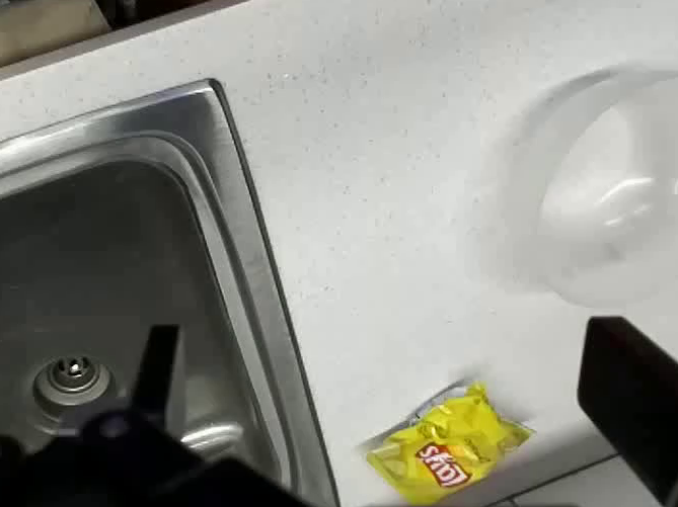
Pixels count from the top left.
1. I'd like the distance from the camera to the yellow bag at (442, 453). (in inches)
Estimated at 28.9 inches.
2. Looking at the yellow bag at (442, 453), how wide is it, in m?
About 0.088 metres.
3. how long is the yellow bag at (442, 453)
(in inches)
Estimated 5.1 inches.
